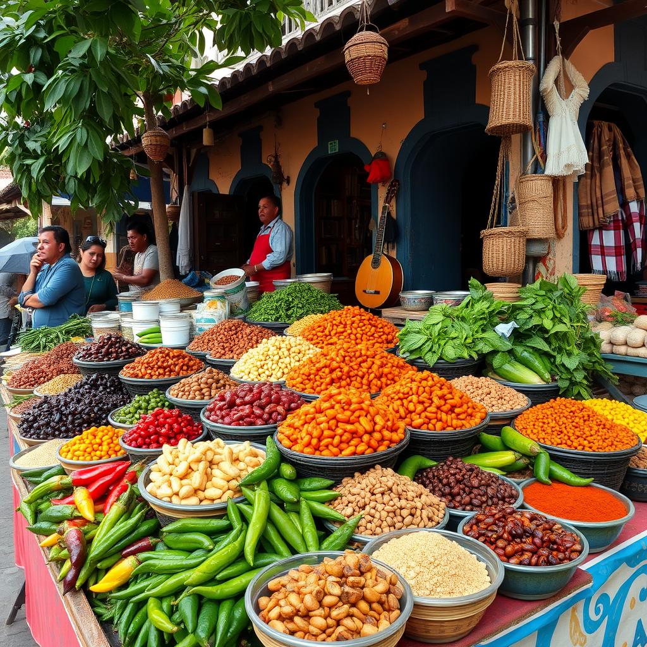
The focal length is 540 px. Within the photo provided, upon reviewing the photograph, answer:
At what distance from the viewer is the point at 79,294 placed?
17.4 feet

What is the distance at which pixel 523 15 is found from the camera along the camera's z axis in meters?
3.99

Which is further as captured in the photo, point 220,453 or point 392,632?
point 220,453

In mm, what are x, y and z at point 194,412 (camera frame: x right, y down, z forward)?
(-684, 473, 2836)

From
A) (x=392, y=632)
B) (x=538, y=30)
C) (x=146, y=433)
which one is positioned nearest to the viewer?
(x=392, y=632)

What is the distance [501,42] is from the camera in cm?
467

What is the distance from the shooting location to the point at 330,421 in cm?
211

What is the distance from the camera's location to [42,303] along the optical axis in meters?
5.09

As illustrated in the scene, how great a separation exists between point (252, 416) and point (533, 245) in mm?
2755

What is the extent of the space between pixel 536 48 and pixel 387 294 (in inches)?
102

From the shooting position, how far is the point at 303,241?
730 centimetres

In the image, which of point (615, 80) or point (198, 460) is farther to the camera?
point (615, 80)

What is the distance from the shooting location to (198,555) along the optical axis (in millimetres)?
1700

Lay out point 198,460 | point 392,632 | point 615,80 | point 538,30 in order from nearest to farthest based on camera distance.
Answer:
point 392,632
point 198,460
point 538,30
point 615,80

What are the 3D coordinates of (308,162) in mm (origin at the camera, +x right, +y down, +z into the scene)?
(-202, -2097, 6988)

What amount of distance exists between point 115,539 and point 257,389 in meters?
0.92

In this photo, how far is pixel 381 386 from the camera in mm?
2816

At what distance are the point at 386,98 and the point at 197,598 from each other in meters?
5.47

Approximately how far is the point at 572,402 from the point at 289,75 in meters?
4.11

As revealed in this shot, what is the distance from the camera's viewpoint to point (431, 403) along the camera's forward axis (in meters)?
2.41

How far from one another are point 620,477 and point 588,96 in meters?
3.50

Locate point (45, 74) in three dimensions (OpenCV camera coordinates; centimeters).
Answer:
(-180, -161, 346)

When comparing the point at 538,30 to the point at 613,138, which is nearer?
the point at 538,30
